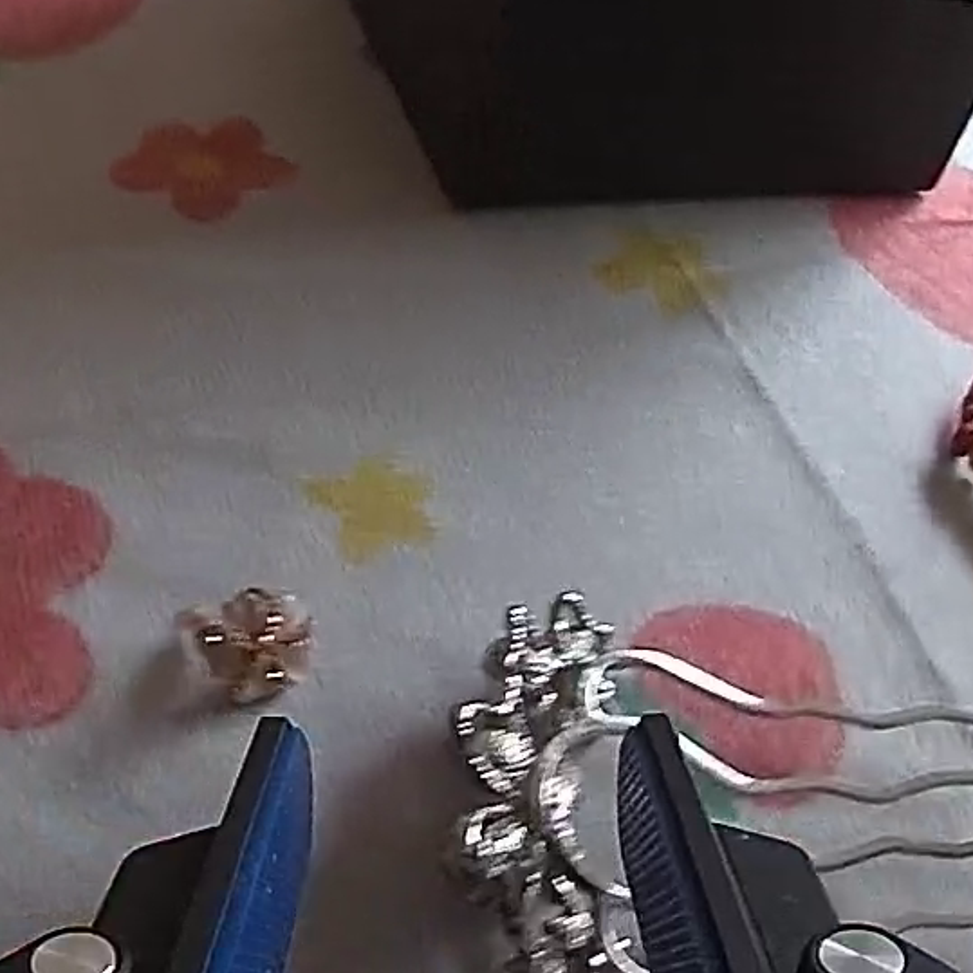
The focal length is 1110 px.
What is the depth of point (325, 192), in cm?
21.3
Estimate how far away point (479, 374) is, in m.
0.188
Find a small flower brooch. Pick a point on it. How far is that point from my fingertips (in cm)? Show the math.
Where the fingertips would meet: at (466, 760), depth ≈ 13.1 cm
Small flower brooch: at (250, 645), depth ≈ 14.2 cm
Forward = object depth − fingertip depth = 14.2 − 13.1 = 1.1 cm
Right of the fingertips ≈ -2.8 cm
Down from the fingertips ≈ -1.2 cm
Distance = √(forward² + right² + down²) = √(1.1² + (-2.8)² + (-1.2)²) = 3.2 cm
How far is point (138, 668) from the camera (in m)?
0.143
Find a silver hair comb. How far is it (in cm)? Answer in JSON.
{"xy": [562, 871], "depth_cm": 12.8}
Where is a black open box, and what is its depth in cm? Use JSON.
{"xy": [652, 4], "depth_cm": 18.5}
